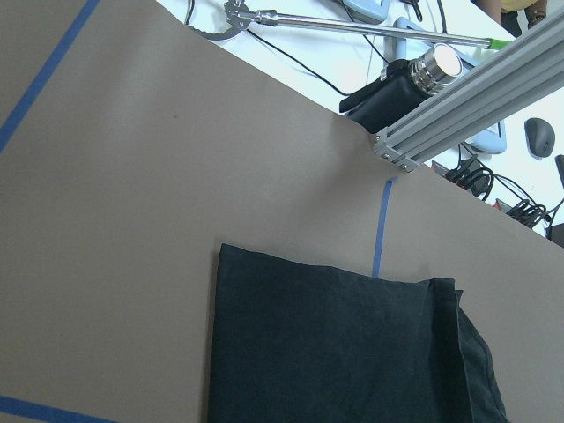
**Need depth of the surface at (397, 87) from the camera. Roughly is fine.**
51 centimetres

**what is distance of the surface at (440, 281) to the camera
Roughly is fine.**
52 centimetres

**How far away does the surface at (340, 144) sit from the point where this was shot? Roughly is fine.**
53 centimetres

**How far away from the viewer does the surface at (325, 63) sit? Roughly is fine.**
72 centimetres

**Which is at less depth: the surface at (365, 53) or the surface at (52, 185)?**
the surface at (52, 185)

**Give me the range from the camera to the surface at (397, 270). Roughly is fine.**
51 centimetres

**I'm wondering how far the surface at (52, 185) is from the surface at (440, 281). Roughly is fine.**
45 centimetres

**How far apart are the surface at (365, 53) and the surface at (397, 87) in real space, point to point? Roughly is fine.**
31 centimetres

